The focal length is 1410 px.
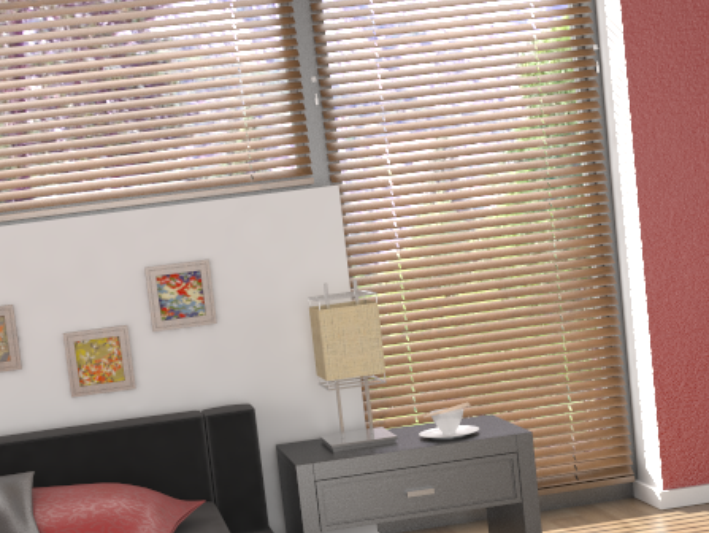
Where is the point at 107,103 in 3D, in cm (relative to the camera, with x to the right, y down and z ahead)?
(-80, -53, 457)

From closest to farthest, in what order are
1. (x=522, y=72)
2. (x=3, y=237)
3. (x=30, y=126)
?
(x=3, y=237)
(x=30, y=126)
(x=522, y=72)

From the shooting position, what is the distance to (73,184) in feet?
15.0

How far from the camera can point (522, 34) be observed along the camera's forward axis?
4.89 metres

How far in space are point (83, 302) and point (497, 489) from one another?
1.37 metres

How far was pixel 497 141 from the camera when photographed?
4.88 m

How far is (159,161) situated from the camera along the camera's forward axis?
15.3 feet

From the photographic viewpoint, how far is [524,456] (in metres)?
4.11

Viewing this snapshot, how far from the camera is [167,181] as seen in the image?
15.3 feet

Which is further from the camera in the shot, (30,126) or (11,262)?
(30,126)

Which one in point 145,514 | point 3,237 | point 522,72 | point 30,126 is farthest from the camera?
point 522,72

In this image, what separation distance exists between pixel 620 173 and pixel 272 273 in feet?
4.17

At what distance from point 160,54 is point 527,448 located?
1.73 metres

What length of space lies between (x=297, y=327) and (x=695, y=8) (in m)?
1.67

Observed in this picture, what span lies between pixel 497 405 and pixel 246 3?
1.59 m

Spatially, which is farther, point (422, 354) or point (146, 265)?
point (422, 354)

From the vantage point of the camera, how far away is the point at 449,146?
15.7 feet

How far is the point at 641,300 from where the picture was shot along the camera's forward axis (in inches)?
188

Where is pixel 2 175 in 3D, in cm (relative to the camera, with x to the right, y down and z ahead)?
(-113, -30, 449)

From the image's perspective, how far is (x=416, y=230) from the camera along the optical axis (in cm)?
478

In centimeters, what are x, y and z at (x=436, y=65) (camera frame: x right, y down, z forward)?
(27, -66, 479)

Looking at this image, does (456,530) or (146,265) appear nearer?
(146,265)

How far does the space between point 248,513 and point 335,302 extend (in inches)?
28.4
